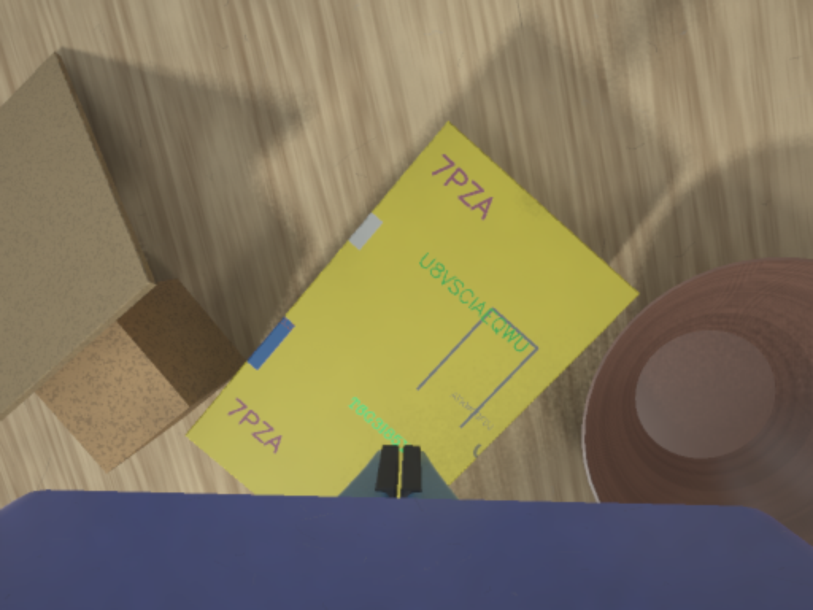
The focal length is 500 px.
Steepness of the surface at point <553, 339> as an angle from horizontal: 0°
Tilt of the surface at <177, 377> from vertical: 1°
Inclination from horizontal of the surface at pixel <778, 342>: 50°
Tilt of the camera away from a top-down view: 10°
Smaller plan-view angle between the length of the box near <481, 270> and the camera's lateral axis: 49°
